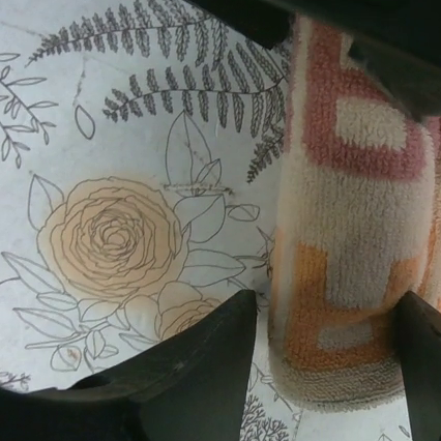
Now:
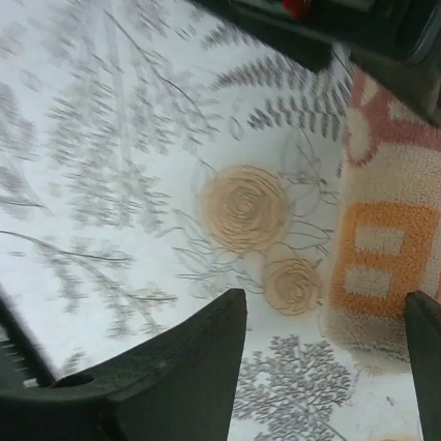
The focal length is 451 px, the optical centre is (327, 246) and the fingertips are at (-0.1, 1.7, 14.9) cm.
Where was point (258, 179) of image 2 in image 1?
[131, 196]
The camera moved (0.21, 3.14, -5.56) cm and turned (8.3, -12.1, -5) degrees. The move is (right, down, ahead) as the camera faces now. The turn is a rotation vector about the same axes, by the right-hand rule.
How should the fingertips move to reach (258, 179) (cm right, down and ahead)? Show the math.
In image 1: (131, 196)
Lens distortion: small
Corrected for the turn = (131, 196) rotated by (-8.3, 12.1, 5) degrees = (239, 251)
Parallax in y = 251 - 179 = 72 px
Pixels from centre = 251 - 246 = 5 px
Depth = (focal length * move down - pixels from centre * move ahead) / parallax = (451 * 3.14 - 5 * (-5.56)) / 72 = (1416.14 - (-27.8)) / 72 = 1443.94 / 72 = 20.1 cm
Right of the camera = (x - centre x) * depth / focal length = (258 - 327) * 20.1 / 451 = -3.1 cm
Down from the camera = (y - centre y) * depth / focal length = (179 - 246) * 20.1 / 451 = -3.0 cm
From the fingertips = (right, down, depth) - fingertips = (-3.1, -3.0, 20.1) - (-0.1, 1.7, 14.9) = (-3.0, -4.7, 5.2) cm
Would closing now pinch that exact spot? no
